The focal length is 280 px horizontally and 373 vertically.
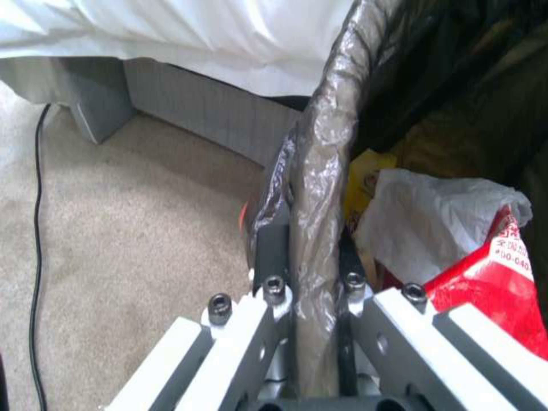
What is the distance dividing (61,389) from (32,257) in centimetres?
22.0

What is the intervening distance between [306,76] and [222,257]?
0.301 meters

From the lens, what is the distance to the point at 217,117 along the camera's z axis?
67.8cm

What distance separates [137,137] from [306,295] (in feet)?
2.410

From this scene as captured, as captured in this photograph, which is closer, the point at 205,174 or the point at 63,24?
the point at 63,24

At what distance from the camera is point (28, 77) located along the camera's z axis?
649 millimetres

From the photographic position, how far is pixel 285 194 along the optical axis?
137mm

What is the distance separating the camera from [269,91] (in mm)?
426

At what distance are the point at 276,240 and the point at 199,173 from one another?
581 millimetres

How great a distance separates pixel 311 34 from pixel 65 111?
2.395 ft

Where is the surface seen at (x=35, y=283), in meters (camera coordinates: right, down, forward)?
(-0.419, 0.102, 0.491)

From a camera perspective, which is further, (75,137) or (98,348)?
(75,137)

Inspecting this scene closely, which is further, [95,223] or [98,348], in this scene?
[95,223]

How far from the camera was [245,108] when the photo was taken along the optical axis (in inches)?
24.78

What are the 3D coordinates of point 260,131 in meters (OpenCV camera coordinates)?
(-0.027, -0.132, 0.644)

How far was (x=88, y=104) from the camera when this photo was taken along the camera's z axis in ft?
2.120

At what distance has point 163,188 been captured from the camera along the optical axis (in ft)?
2.093

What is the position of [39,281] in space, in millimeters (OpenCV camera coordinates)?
(-415, 99, 495)

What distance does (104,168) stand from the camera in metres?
0.655

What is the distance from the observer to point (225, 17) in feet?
1.126

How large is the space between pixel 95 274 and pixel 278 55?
0.439 meters
